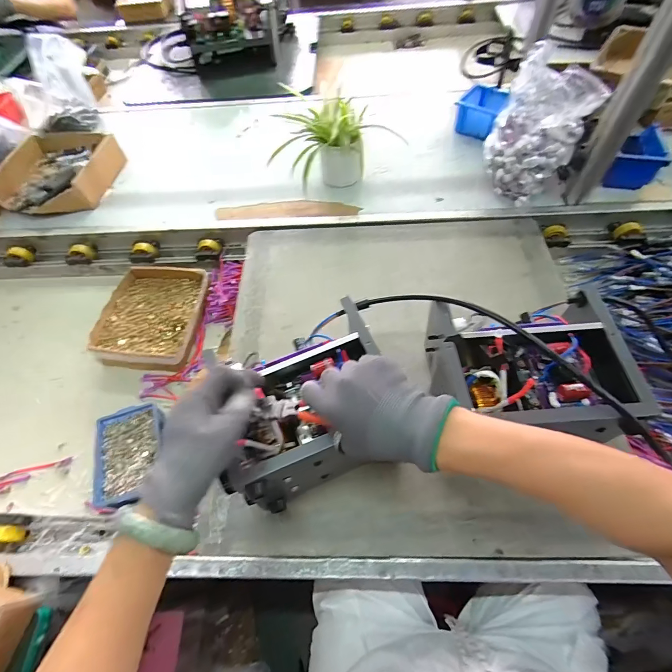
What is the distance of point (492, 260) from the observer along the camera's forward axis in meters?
0.695

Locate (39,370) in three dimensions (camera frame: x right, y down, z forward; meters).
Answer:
(-0.585, 0.068, 0.718)

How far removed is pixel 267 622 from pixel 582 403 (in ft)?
3.297

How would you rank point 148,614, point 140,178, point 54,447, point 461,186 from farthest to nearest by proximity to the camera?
point 140,178
point 461,186
point 54,447
point 148,614

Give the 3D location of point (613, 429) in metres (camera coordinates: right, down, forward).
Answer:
(0.310, 0.104, 0.408)

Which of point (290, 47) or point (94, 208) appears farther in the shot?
point (290, 47)

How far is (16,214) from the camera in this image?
826mm

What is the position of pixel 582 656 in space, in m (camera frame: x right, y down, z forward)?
(0.323, 0.420, 0.476)

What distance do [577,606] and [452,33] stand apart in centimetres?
172.0

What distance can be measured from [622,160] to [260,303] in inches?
32.00

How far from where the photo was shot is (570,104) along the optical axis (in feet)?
2.178

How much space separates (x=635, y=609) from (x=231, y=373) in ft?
2.829

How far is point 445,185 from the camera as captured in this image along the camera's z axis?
0.823 m

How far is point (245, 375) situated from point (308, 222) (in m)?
0.512

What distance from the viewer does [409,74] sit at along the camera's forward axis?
130.3 centimetres

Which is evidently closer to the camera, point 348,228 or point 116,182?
point 348,228

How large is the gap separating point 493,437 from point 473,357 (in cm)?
25.5

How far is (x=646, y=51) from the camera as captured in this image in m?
0.540

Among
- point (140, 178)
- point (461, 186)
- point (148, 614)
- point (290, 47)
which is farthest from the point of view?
point (290, 47)

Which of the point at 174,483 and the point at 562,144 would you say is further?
the point at 562,144

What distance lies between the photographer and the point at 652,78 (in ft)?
1.806

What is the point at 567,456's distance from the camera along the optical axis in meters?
0.279

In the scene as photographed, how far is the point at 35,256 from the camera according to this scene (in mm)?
849
